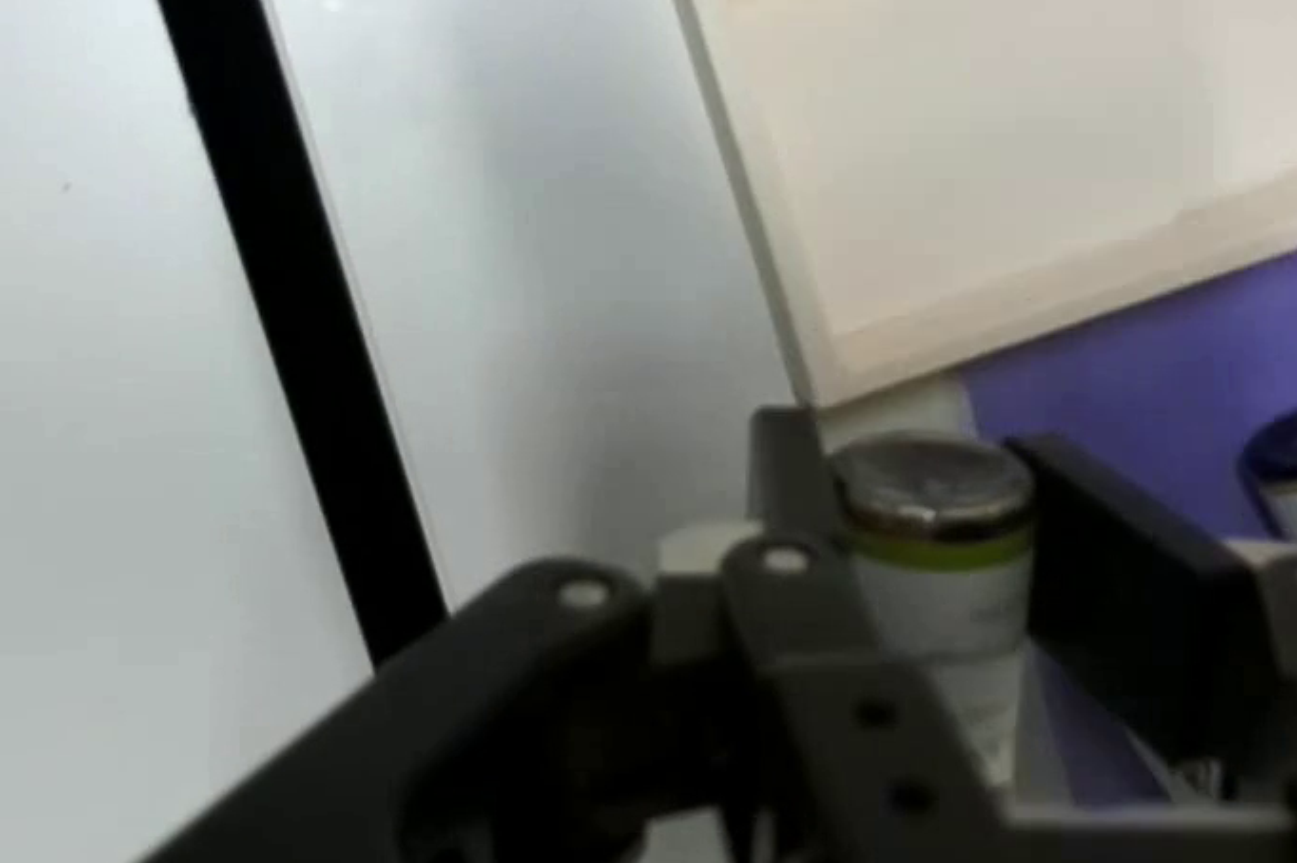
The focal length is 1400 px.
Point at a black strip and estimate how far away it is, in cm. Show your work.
Location: (221, 44)
Edge pixels: (211, 165), (302, 136)
Size in pixels = sqrt((302 - 211)^2 + (165 - 136)^2) = 96 px
Actual size: about 1.8 cm
Depth = focal length * actual size / size in pixels = 1400 * 1.8 / 96 = 26.2 cm
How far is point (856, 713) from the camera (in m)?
0.098
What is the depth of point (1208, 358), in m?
0.296
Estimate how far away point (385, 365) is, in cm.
27.8
